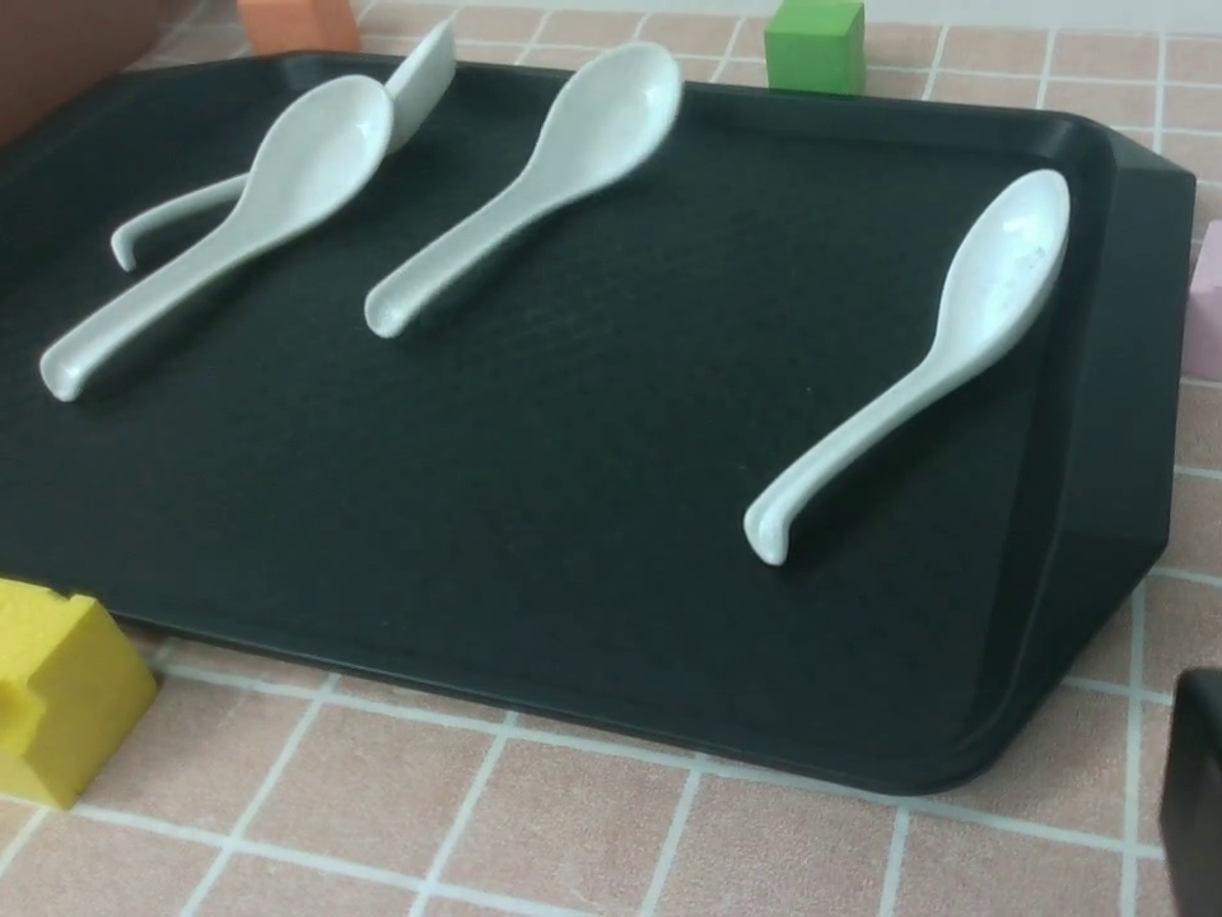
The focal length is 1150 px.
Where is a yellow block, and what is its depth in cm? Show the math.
Pixel: (27, 688)
Edges: (19, 798), (64, 594)
Size in pixels = √((64 - 19)² + (798 - 594)²) = 209 px
Actual size ≈ 5.0 cm
Depth = focal length · actual size / size in pixels = 1150 · 5.0 / 209 = 27.5 cm
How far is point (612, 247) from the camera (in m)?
0.433
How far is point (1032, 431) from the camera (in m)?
0.350
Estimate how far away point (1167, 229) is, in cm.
37.6
